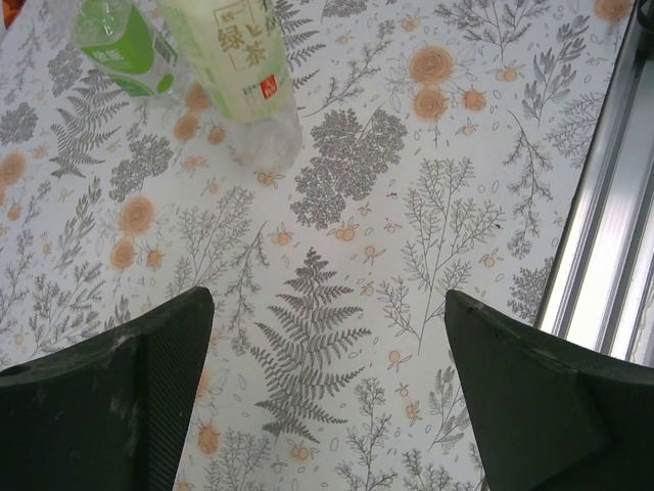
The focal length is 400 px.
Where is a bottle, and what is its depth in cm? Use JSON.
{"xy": [230, 41], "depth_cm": 23.0}
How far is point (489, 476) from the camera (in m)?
0.114
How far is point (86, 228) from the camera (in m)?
0.421
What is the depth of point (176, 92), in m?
0.422
